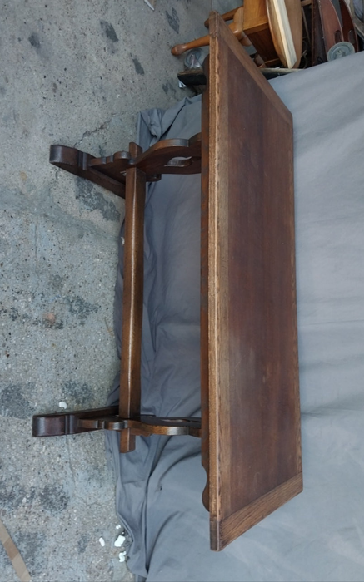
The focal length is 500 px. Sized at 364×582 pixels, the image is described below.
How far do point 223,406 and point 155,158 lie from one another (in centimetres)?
76

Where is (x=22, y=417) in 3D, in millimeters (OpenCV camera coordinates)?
(-419, 333, 1308)

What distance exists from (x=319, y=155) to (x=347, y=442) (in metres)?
0.84

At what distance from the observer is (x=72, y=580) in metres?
1.42

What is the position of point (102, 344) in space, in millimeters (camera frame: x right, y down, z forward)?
(-252, 169, 1570)

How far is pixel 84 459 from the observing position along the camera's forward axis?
147 centimetres

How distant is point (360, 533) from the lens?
129 centimetres

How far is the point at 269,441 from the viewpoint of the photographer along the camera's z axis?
1.18 metres

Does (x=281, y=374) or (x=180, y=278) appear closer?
(x=281, y=374)

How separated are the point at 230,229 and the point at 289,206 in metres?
0.42

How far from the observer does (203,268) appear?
1.05 m

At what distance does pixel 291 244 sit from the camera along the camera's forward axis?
1.43m

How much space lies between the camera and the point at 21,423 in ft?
4.28

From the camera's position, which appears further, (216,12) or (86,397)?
(86,397)

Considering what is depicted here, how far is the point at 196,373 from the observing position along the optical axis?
60.0 inches

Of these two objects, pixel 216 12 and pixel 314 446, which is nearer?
pixel 216 12

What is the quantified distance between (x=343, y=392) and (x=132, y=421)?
0.59 meters

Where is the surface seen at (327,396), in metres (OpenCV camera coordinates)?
(0.41, 0.30, 1.42)

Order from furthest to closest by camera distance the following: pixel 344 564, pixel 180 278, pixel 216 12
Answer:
pixel 180 278 → pixel 344 564 → pixel 216 12

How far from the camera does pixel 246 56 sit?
124cm

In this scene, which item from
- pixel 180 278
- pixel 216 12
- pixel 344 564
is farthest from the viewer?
pixel 180 278

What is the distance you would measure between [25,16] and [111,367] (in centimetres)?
106

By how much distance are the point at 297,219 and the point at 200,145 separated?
396 mm
